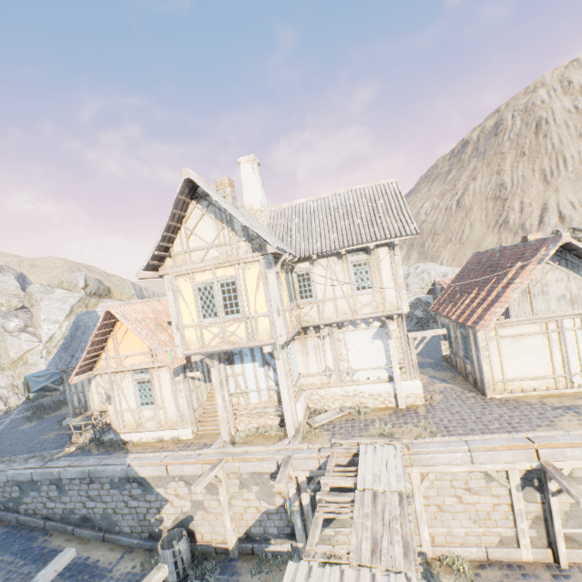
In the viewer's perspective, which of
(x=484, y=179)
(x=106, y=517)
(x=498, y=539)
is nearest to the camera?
(x=498, y=539)

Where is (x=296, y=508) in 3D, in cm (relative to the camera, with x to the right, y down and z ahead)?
(18, 730, 977)

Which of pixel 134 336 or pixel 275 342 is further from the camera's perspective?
pixel 134 336

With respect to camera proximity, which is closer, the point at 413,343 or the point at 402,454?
the point at 402,454

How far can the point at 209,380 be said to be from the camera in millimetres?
14993

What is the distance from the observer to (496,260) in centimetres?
1411

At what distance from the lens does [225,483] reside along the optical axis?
10292 millimetres

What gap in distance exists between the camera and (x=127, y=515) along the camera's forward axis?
11.4 metres

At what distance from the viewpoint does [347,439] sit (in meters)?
10.2

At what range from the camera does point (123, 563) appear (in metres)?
10.6

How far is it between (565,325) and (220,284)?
43.3 ft

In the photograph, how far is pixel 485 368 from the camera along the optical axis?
11877mm

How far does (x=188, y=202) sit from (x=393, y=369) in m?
10.3

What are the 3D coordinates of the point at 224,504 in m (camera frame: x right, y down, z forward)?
(-2.34, 7.49, 10.24)

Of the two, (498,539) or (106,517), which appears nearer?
(498,539)

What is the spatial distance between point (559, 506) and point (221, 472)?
34.0ft

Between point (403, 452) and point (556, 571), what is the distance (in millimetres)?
4894

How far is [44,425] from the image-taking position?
17667 millimetres

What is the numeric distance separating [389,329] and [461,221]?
59795mm

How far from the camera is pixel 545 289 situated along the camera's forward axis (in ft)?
36.9

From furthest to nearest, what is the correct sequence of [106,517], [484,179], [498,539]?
[484,179], [106,517], [498,539]

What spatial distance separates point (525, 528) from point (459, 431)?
282cm

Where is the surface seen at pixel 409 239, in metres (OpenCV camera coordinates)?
(28.90, -12.49, 71.16)
